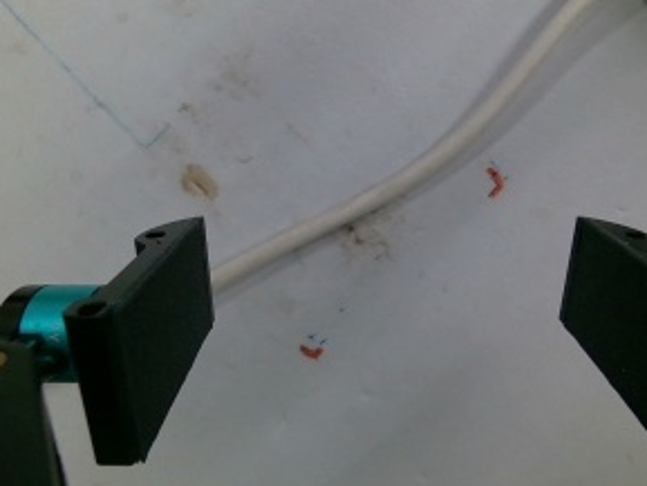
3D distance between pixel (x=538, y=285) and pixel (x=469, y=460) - 7.4 centimetres
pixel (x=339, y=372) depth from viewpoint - 19.0 centimetres
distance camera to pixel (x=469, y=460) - 19.0 centimetres
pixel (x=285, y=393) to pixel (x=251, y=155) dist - 9.4 centimetres
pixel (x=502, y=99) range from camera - 17.2 centimetres
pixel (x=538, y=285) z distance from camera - 18.2 centimetres
